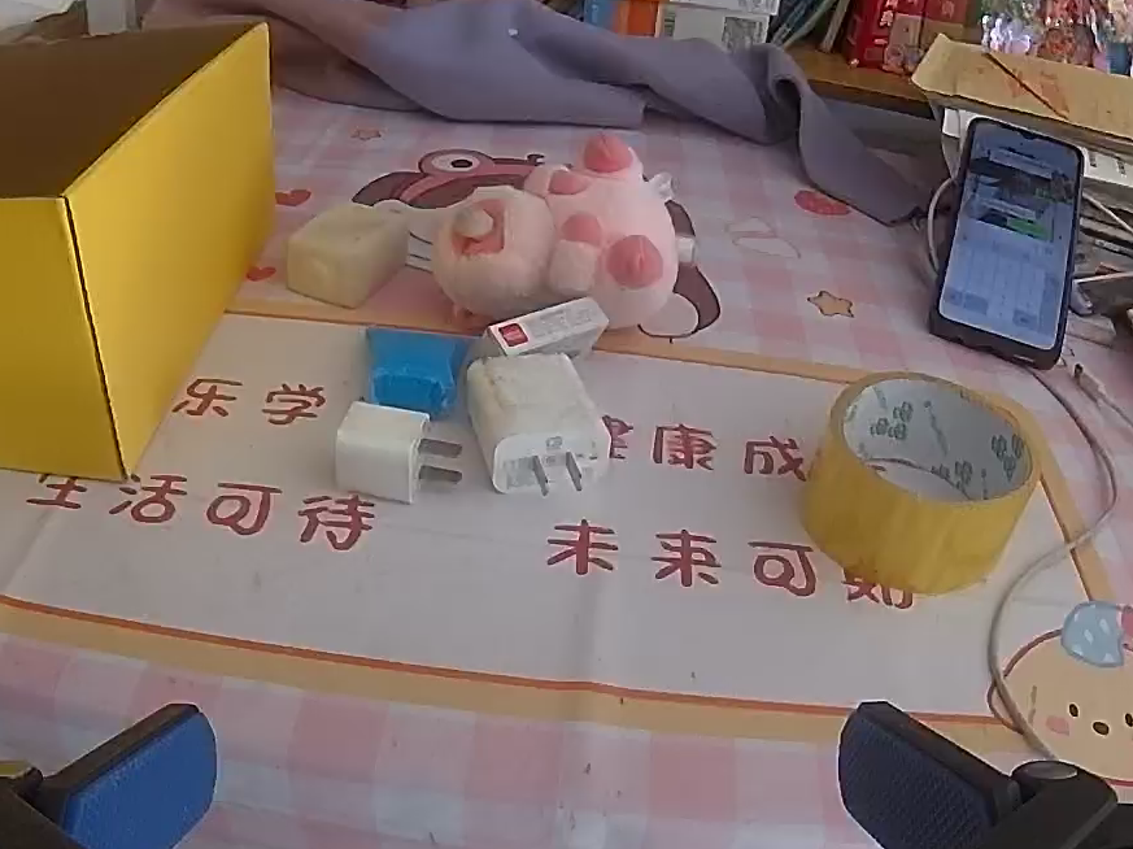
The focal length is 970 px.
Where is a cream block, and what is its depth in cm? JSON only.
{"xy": [343, 255], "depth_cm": 42.9}
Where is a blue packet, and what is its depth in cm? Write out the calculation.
Location: (417, 371)
Edge pixels: (368, 368), (457, 379)
Span in pixels = √((457 - 368)² + (379 - 368)²) = 90 px
True span ≈ 3.5 cm
Distance = focal length · true span / span in pixels = 970 · 3.5 / 90 = 37.7 cm
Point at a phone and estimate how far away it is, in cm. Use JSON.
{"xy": [1007, 242], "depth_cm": 47.4}
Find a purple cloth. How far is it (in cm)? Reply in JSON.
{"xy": [557, 60], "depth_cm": 63.0}
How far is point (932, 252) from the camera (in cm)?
50.0
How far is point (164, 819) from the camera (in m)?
0.11
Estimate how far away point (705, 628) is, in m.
0.31
